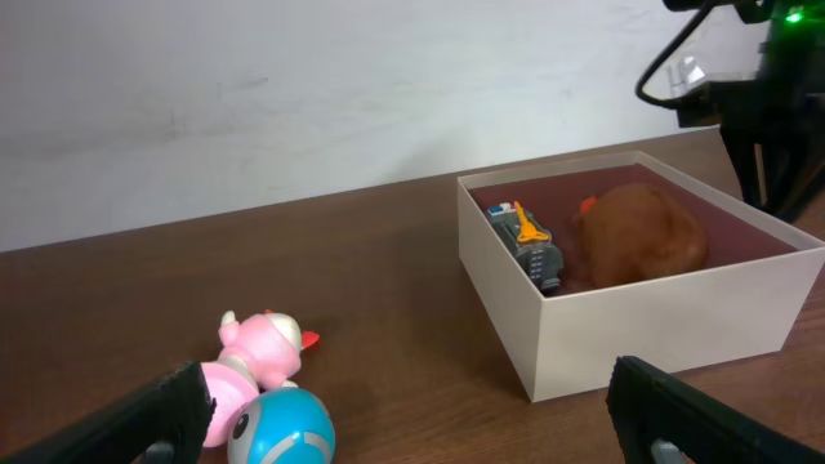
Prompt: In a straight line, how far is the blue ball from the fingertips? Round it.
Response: approximately 6 in

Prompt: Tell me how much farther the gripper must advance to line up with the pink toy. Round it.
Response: approximately 7 in

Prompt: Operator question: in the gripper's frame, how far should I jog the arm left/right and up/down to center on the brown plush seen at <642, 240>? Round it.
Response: right: 7 in, down: 3 in

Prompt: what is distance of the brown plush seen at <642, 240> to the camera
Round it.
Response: approximately 13 in

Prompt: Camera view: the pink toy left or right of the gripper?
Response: left

